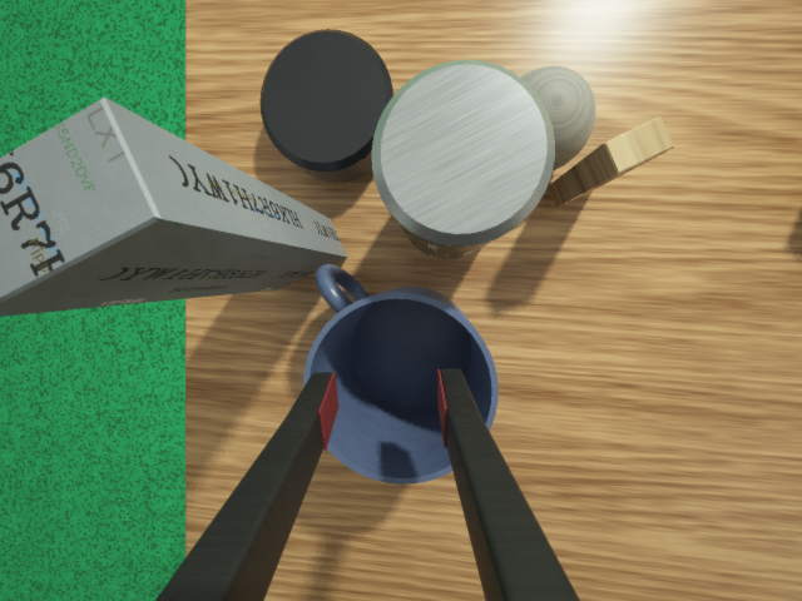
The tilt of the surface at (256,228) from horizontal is 90°.
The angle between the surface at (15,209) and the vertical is 90°.
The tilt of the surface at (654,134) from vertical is 90°.
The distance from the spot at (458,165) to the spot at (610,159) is 0.084 m.
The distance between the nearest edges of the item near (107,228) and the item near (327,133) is 0.025 m.
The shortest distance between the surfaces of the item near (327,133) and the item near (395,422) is 0.061 m.
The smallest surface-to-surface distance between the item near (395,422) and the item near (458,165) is 0.022 m.
